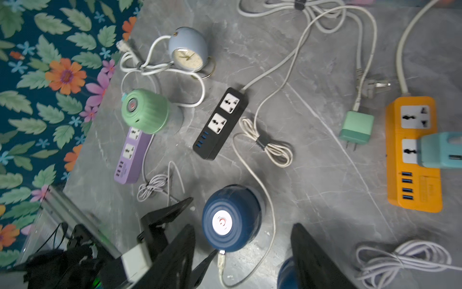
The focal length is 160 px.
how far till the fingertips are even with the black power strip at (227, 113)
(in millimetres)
Around 280 millimetres
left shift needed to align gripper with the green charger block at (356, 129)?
Nope
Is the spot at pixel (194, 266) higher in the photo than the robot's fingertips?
Nope
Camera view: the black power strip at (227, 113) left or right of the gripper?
Left
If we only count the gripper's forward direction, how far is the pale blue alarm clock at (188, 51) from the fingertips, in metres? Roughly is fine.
Around 0.34 metres
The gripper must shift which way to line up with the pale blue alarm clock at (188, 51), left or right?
Left
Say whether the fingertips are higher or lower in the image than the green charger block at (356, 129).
Lower
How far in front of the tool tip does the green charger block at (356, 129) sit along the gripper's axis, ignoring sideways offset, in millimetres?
Around 189 millimetres
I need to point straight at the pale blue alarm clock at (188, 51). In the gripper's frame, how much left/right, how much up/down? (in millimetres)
113 millimetres to the left, then 93 millimetres up
